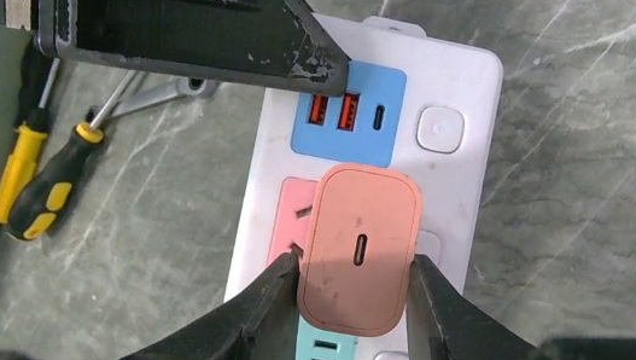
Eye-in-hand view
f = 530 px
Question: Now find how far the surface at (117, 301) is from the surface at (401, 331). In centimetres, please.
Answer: Roughly 23.8 centimetres.

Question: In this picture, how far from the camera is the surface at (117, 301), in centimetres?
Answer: 34.7 centimetres.

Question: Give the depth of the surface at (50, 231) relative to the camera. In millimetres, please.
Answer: It's 422 millimetres away.

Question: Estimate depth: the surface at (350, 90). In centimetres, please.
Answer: The camera is 17.5 centimetres from the surface at (350, 90).

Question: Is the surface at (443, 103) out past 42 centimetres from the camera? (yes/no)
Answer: No.

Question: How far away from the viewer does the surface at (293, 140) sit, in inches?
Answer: Approximately 6.9 inches.

